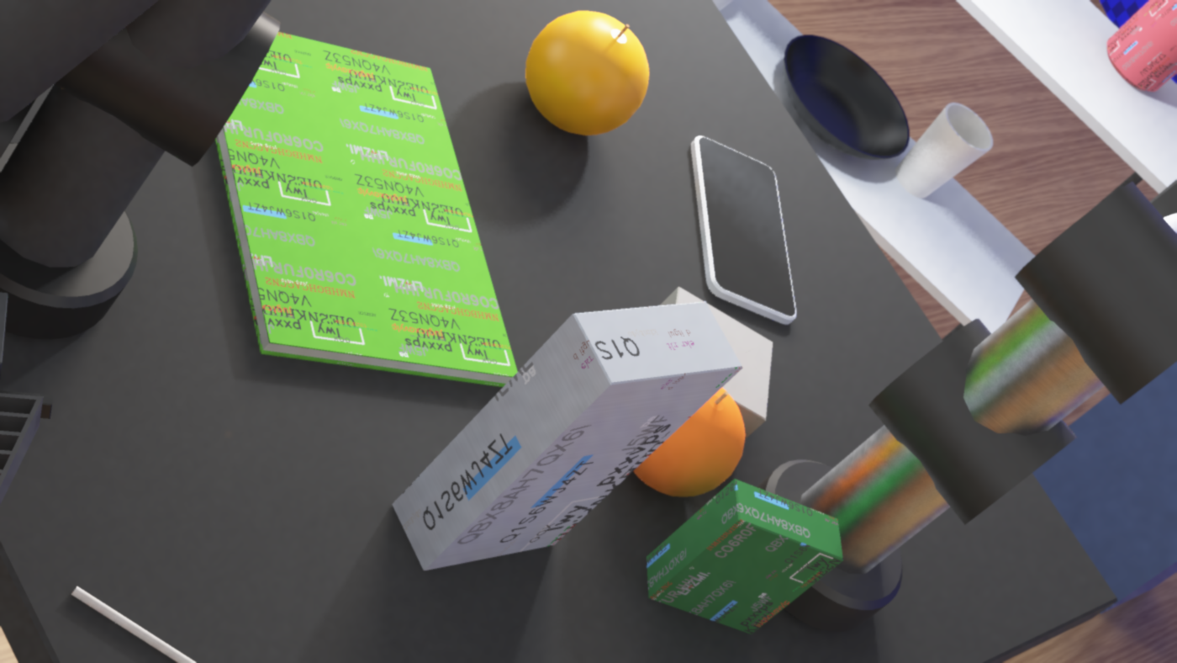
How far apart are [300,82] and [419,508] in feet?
0.990

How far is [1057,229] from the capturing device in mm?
3577

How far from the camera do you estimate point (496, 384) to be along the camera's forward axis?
120.7 centimetres

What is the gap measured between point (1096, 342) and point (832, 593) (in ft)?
0.789

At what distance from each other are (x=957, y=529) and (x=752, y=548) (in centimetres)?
28.4

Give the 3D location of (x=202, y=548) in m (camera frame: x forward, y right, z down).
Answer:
(1.019, -0.189, 0.106)

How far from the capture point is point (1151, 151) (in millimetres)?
2071

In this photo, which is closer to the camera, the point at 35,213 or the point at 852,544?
the point at 35,213

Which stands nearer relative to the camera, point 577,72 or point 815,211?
point 577,72

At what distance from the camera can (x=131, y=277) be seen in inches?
41.49

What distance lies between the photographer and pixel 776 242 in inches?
56.77

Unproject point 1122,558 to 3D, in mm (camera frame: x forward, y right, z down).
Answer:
(2938, 752, 319)

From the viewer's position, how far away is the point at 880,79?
232.2 centimetres

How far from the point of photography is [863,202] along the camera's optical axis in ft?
7.293

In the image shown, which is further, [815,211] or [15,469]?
[815,211]

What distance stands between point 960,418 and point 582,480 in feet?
0.708

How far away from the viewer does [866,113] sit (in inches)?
91.13
